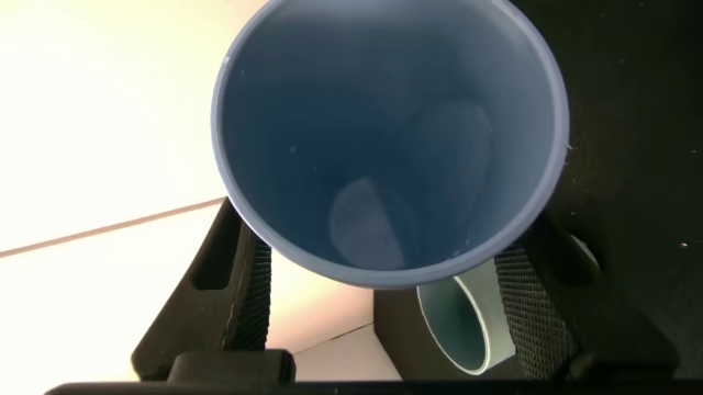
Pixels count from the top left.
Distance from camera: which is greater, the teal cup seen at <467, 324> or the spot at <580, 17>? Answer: Farther: the teal cup seen at <467, 324>
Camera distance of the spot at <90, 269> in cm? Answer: That's 47.7 cm.
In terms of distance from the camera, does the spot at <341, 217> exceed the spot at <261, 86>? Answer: yes
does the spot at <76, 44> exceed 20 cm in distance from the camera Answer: yes
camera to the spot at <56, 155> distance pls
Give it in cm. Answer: Approximately 38.5 cm.
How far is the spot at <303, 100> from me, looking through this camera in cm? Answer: About 10.8 cm.
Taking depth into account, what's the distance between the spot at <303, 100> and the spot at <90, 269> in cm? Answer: Approximately 51.3 cm.
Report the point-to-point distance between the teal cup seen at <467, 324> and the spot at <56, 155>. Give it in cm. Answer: Straight line: 44.7 cm.
